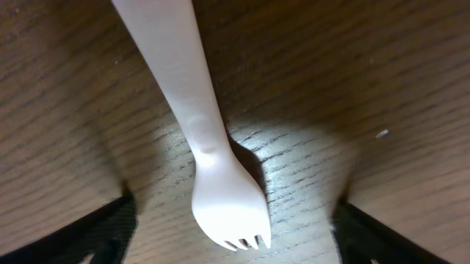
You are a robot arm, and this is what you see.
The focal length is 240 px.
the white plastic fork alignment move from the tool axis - left 0.0 centimetres, then up 0.9 centimetres
